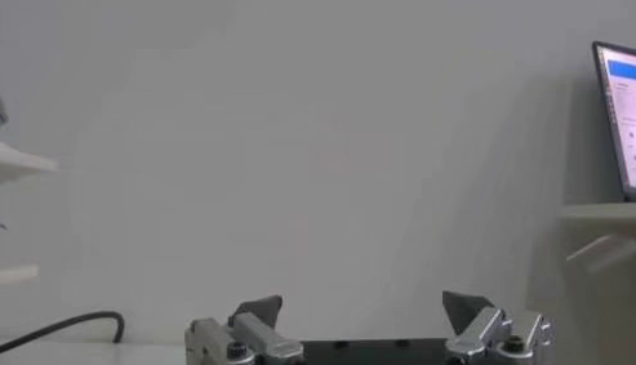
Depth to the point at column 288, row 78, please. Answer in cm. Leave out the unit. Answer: 56.6
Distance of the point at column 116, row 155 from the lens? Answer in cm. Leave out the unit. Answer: 54.0
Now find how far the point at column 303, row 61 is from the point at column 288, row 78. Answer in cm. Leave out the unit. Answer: 3.0
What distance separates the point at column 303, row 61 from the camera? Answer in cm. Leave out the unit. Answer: 56.9
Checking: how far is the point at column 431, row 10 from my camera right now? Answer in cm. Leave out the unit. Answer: 59.4
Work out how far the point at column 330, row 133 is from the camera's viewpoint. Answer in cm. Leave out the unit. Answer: 56.9
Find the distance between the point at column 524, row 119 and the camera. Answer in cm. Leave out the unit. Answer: 60.4
